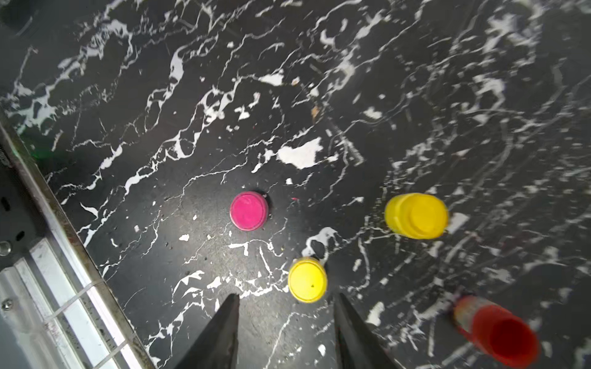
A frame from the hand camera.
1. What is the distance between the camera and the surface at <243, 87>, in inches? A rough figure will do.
8 inches
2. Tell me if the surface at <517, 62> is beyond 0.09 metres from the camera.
Yep
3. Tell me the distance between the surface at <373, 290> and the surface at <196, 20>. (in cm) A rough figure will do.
29 centimetres
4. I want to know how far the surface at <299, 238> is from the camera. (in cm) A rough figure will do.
19 centimetres
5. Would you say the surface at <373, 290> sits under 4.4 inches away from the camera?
Nope
